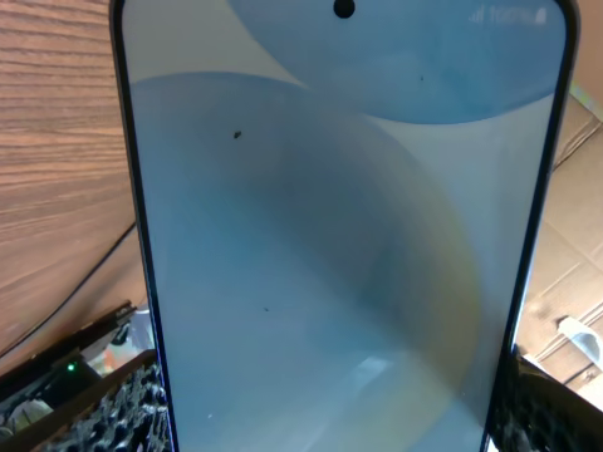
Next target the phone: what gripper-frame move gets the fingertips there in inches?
0.0 right / 1.5 up / 0.1 back
